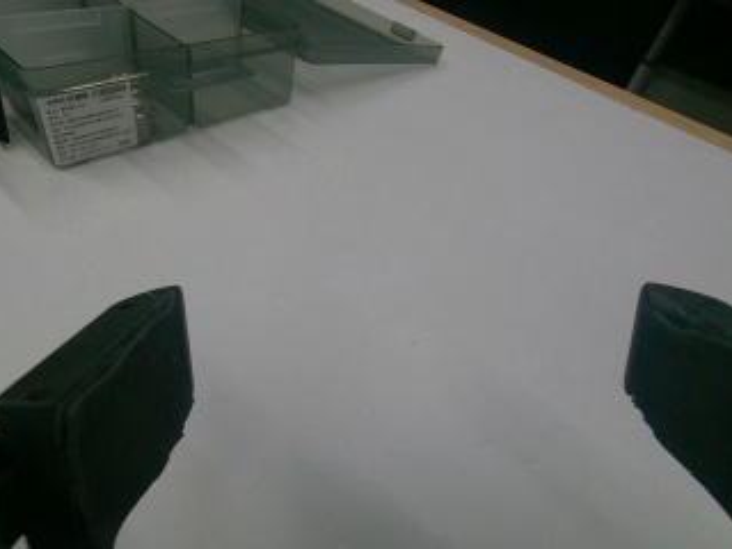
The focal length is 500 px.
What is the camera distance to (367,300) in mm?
182

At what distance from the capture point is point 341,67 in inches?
12.87

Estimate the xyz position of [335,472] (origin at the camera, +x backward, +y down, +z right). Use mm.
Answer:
(-135, 54, -8)

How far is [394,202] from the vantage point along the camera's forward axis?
0.229 metres

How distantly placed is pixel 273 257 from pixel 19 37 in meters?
0.141

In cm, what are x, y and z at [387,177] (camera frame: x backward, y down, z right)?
(-24.3, -4.7, 1.1)

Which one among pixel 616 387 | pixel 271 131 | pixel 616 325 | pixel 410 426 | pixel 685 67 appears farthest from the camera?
pixel 685 67

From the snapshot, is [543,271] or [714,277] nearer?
[543,271]

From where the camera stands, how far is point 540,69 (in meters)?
0.394

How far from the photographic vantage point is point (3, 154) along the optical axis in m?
0.202

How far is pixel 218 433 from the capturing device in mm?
136

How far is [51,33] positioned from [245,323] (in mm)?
159

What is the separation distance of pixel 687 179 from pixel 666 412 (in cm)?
28.3

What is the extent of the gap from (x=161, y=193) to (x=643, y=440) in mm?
199

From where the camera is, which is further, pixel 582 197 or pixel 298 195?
pixel 582 197

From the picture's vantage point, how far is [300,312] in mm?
172

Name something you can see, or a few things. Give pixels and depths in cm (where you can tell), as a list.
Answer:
- white bench (431, 250): 20.9 cm
- labelled clear compartment box (110, 69)

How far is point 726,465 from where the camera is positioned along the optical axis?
0.069m
